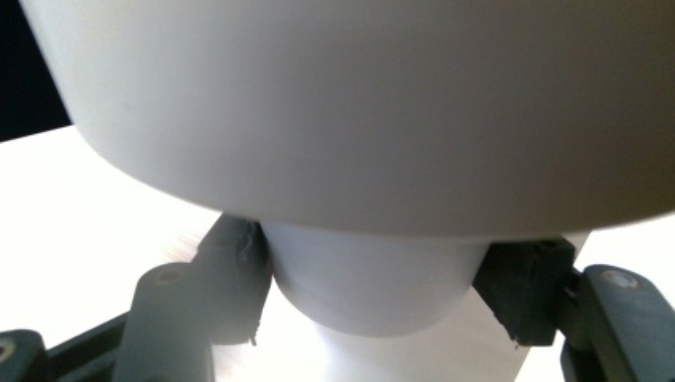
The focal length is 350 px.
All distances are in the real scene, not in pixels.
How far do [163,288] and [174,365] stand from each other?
0.017 metres

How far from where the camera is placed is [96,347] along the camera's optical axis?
0.059 m

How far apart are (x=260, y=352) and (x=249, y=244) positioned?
0.149 metres

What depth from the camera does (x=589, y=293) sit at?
2.45 inches

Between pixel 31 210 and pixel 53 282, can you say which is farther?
pixel 31 210

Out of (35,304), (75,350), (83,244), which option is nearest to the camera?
(75,350)

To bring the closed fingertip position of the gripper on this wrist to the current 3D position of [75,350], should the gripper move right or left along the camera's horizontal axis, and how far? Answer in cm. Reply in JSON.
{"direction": "left", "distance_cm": 5.2}

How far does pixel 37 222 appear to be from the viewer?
31.5 cm

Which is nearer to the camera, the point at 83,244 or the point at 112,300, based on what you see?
the point at 112,300

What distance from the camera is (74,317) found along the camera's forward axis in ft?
0.736

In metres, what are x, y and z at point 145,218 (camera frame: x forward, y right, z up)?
(0.324, -0.180, -0.027)

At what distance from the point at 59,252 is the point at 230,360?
191 millimetres

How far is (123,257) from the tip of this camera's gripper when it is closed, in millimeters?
248

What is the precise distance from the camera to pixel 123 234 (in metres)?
0.302

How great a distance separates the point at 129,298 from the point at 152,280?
21.5cm

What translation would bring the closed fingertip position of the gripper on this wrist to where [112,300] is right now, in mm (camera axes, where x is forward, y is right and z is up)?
(124, -164, -69)

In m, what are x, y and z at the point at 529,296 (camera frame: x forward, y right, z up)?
(0.075, 0.042, -0.023)

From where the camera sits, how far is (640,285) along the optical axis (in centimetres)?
6.3

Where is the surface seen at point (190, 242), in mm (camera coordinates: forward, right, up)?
(292, -124, -44)

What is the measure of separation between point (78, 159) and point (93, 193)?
0.108 metres

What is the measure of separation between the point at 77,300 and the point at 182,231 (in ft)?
0.299

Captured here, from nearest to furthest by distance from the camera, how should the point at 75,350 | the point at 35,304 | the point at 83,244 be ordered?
the point at 75,350 → the point at 35,304 → the point at 83,244

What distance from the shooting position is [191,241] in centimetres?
29.5

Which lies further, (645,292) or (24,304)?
(24,304)

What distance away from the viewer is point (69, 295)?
0.240m

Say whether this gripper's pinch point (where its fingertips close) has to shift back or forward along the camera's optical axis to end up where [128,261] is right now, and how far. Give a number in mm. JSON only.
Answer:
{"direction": "forward", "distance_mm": 159}

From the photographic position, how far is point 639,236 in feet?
1.061
